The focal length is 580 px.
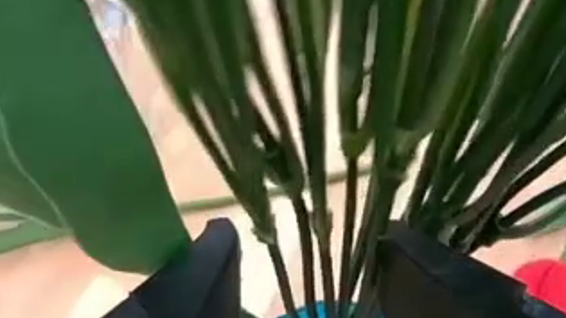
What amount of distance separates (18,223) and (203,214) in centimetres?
11.0

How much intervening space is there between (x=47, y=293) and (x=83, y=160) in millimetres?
257

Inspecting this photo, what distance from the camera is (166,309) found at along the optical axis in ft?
0.23

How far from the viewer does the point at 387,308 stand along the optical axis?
102mm

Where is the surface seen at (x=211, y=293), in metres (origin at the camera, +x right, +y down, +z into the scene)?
(-0.010, 0.018, 0.077)

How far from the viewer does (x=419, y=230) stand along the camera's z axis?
103 mm

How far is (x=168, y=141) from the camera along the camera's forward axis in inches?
15.22

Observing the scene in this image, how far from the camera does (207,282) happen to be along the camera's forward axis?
79 millimetres

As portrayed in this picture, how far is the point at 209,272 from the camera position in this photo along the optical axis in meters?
0.08

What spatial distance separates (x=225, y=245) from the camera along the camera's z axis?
93 mm

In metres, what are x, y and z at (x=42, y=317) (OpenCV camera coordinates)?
(-0.126, 0.082, 0.296)

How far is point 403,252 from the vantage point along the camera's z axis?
0.304 ft

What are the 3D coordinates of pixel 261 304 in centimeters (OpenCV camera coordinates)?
(-1.2, 7.5, 29.9)

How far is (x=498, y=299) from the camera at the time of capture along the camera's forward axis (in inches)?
2.93

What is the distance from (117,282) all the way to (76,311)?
0.03m
